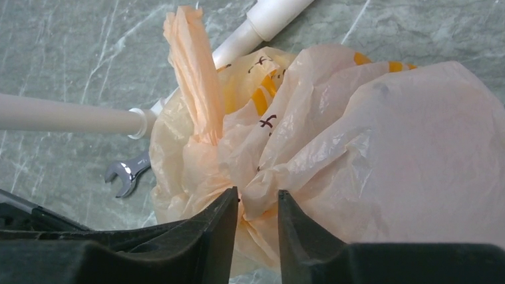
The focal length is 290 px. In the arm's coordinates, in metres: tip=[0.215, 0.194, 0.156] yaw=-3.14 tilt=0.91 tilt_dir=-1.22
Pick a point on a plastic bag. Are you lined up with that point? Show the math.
Plastic bag: pixel (392, 149)
Going straight down, the gripper lands at: (256, 194)
Gap right in the image ≈ 0.064 m
Gap up in the image ≈ 0.024 m
Image right, in the arm's axes = (cos(yaw), sin(yaw)) = (cos(-3.14), sin(-3.14)) = (-1.000, -0.002)
Image up, in the arm's axes = (-sin(yaw), cos(yaw)) = (0.002, -1.000)
Move = gap right × image right + gap up × image up = 0.064 × (-1.000, -0.002) + 0.024 × (0.002, -1.000) = (-0.064, -0.024) m
Goal = tip + move = (0.215, 0.194) + (-0.064, -0.024) = (0.151, 0.170) m
Distance to move = √((-0.064)² + (-0.024)²) = 0.068 m
Lined up (within 0.02 m)? 0.068 ≥ 0.02, so no
